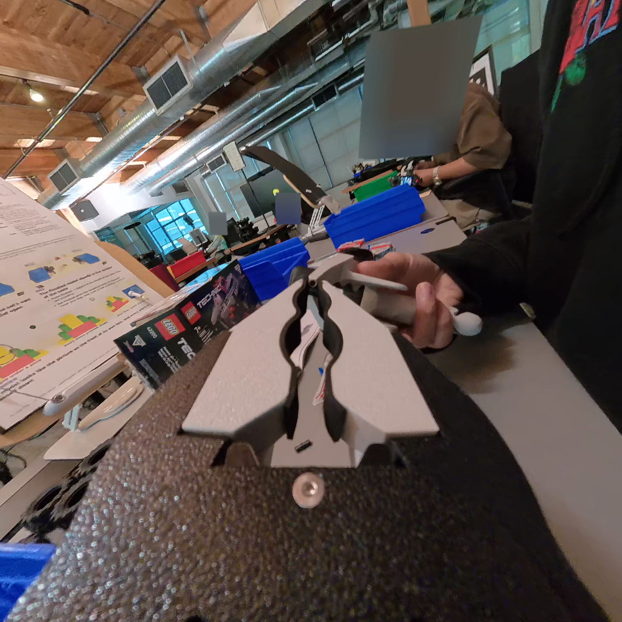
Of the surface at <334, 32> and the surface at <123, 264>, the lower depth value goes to the surface at <123, 264>.
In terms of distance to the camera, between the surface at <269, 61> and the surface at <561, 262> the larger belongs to the surface at <269, 61>.
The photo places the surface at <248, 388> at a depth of 3 inches.
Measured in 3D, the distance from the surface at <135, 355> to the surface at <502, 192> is 52 inches.
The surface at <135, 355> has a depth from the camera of 14 inches.
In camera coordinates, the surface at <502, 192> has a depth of 41 inches.
